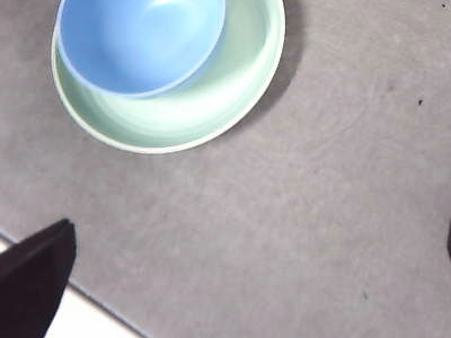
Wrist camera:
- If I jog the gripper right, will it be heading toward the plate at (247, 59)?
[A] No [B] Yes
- A
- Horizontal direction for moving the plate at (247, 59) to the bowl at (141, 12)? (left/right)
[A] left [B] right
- A
